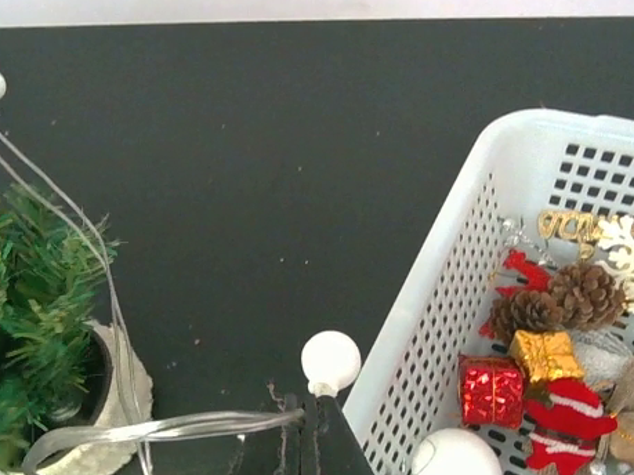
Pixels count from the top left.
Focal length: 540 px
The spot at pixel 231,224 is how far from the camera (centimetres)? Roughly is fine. 48 centimetres or so.
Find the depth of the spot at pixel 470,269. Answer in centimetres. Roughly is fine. Depth: 35 centimetres.
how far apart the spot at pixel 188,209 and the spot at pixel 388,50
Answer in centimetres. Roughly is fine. Looks like 28 centimetres.
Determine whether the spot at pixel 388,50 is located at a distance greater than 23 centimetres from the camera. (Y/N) Y
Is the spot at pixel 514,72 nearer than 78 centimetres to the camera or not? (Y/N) Y
